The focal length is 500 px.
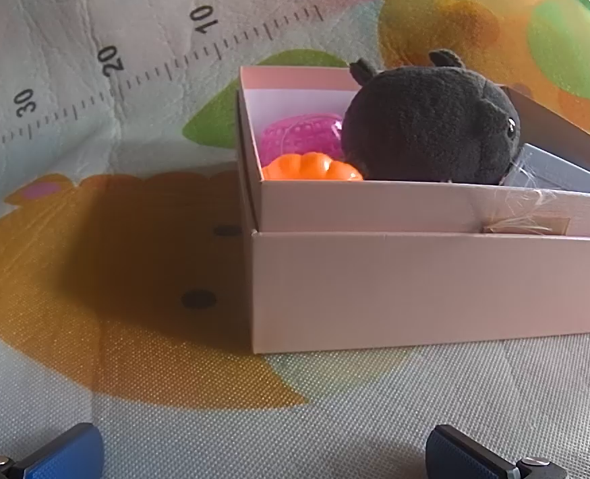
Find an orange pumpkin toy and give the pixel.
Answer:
(312, 169)

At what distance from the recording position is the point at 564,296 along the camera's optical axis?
0.185 metres

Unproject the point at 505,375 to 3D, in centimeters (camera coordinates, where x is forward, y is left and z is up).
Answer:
(17.9, -8.2, -5.0)

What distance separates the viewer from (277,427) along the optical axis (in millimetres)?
156

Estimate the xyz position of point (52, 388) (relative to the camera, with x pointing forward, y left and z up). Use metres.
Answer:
(0.160, 0.086, -0.051)

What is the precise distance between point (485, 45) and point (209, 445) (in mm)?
394

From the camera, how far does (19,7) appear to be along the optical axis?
438 millimetres

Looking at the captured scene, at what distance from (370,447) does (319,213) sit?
0.249 ft

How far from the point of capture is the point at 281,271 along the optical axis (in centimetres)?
16.5

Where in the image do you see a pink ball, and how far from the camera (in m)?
[302,132], 0.290 m

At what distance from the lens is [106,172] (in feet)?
1.051

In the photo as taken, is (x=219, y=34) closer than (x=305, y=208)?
No

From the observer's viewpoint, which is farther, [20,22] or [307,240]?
[20,22]

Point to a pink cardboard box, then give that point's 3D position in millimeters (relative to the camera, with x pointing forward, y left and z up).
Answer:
(457,290), at (177, -59, -17)

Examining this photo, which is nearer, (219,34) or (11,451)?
(11,451)

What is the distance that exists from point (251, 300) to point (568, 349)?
137 millimetres

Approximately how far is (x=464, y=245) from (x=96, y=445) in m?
0.134

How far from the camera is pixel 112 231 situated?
0.835 ft

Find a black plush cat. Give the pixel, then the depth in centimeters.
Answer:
(430, 122), 21.6 centimeters

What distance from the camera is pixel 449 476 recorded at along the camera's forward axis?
0.118 metres

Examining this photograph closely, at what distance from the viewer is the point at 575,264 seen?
0.177m

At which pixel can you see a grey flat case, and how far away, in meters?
(558, 172), 0.220 meters
